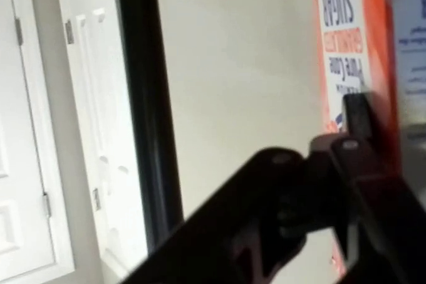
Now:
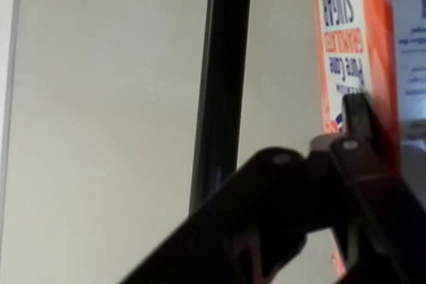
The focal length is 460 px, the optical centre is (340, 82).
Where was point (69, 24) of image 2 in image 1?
hidden
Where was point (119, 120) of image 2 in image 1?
[205, 104]
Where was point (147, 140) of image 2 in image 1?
[227, 121]
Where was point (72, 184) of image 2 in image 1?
[185, 160]
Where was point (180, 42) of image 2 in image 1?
[234, 29]
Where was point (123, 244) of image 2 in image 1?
hidden
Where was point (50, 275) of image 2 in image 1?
hidden
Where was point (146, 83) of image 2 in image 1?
[217, 70]
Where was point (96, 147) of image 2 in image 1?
[194, 128]
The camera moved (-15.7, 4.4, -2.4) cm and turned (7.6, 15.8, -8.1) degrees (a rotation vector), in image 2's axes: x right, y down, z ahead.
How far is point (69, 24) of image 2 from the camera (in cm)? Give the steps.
In image 1: hidden, so can't triangulate
Estimated depth: about 115.4 cm
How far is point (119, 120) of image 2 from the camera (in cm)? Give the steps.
In image 1: (205, 104)
Lens distortion: small
Without the rotation = (205, 104) rotated by (-7.6, -15.8, 8.1) degrees = (41, 141)
Shift in x = 41 - 119 = -78 px
Pixels from centre = 41 - 340 = -299 px
Depth = (focal length * move right - pixels from centre * move ahead) / shift = (460 * (-15.7) - (-299) * (-2.4)) / (-78) = (-7222 - 717.6) / (-78) = -7939.6 / (-78) = 101.8 cm
